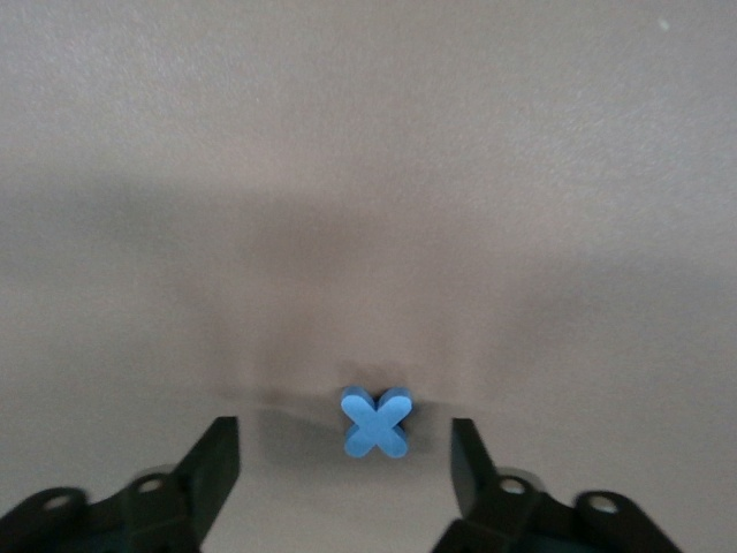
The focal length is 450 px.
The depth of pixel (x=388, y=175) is 14.4 cm.
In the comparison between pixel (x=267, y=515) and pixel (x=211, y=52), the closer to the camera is pixel (x=211, y=52).
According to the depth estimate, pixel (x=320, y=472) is 16.7 cm from the camera.
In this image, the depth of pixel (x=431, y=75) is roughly 13.8 cm.
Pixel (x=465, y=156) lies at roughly 14.3 cm from the camera.
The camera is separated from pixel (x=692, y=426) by 16.2 cm.
